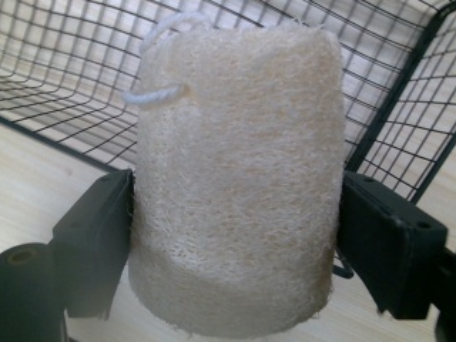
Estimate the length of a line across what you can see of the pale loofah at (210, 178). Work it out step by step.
Physical size ~ 5.2 cm
Endpoints: (136, 176), (339, 183)
Size in the image = sqrt((339 - 136)**2 + (183 - 176)**2) = 203 px
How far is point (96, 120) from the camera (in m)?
0.232
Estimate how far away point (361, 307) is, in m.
0.229
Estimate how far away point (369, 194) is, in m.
0.079
